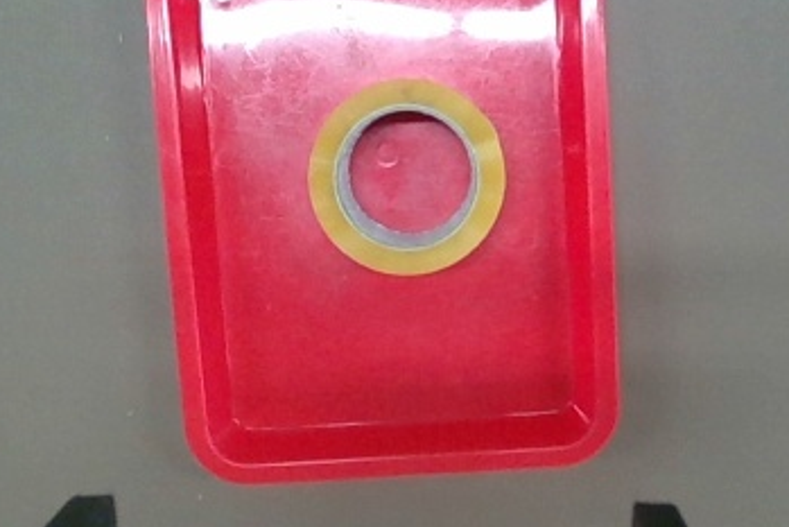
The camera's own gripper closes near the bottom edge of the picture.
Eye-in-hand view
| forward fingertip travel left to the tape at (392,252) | 13.4 in |
